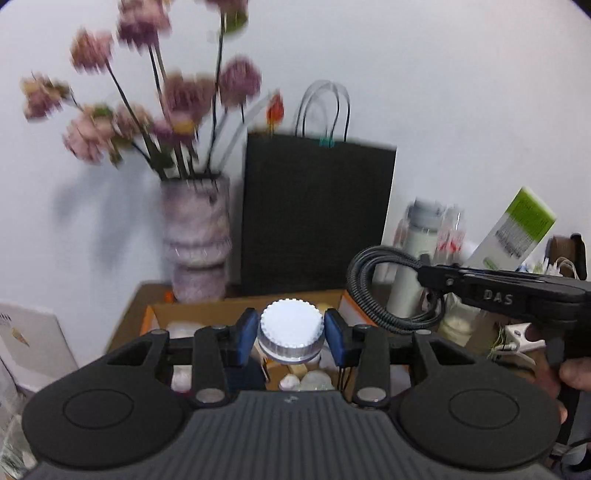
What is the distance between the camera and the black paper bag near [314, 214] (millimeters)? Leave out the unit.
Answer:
467
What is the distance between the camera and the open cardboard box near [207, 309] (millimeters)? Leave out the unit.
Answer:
401
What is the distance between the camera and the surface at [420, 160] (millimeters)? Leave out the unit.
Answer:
569
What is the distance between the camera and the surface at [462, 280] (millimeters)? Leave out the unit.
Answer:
215
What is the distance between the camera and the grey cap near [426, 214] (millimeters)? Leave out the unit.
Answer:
442
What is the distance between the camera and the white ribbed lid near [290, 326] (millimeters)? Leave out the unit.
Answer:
129
